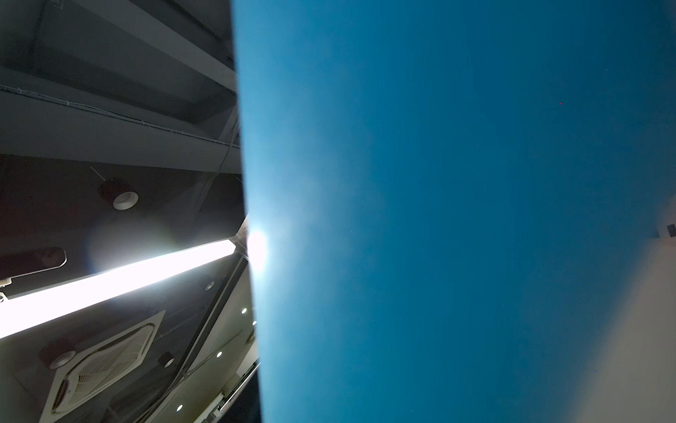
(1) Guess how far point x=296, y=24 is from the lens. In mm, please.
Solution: It's roughly 40 mm from the lens.
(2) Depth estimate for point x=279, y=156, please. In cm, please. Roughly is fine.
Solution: 4 cm from the camera.
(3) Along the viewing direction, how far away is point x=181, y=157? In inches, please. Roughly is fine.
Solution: The camera is 90 in from point x=181, y=157.
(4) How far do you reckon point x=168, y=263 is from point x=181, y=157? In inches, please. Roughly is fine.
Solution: I get 80 in.
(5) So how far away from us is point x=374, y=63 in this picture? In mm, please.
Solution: 39 mm, roughly.
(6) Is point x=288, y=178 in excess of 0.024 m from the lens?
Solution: Yes
